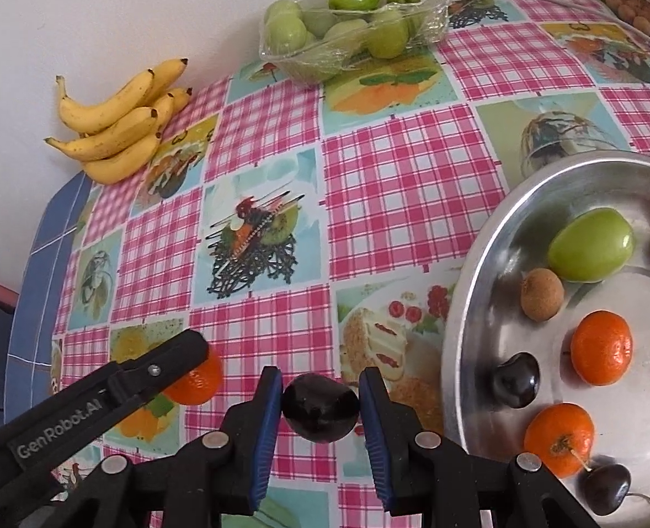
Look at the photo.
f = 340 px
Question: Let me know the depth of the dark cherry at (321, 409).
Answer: Roughly 108 mm from the viewpoint.

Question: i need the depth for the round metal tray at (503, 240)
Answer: Around 157 mm.

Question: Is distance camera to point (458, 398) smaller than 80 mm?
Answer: No.

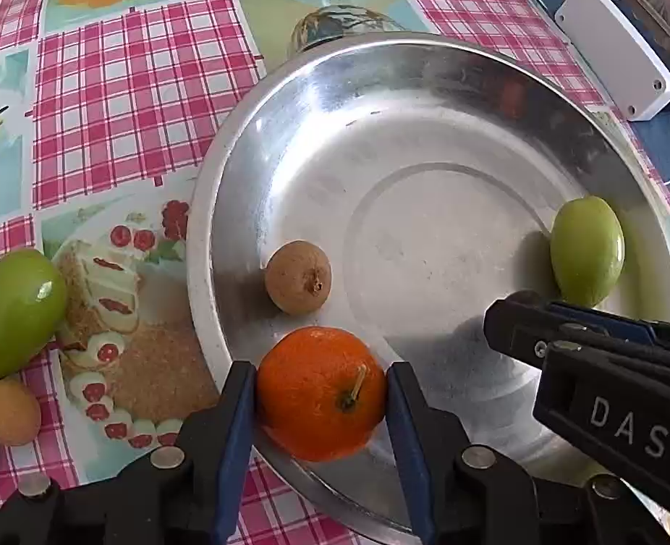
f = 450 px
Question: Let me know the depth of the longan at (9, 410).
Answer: Roughly 121 mm from the viewpoint.

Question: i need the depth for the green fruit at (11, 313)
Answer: Around 123 mm.

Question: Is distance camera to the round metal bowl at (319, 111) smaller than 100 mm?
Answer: No.

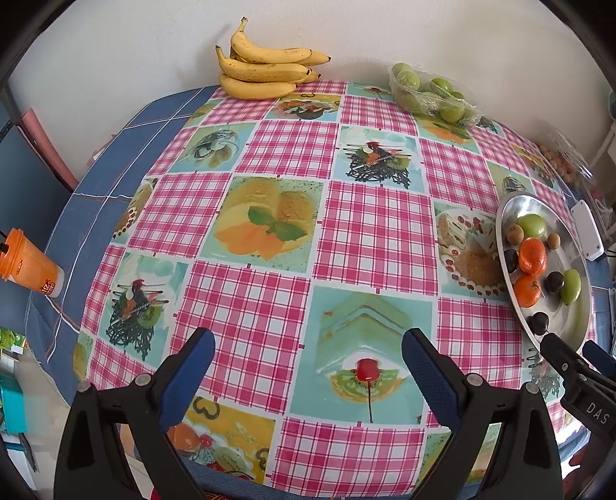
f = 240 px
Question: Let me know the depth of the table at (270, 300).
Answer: Roughly 209 mm from the viewpoint.

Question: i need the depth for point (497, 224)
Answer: Around 194 mm.

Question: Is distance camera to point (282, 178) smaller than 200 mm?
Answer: No.

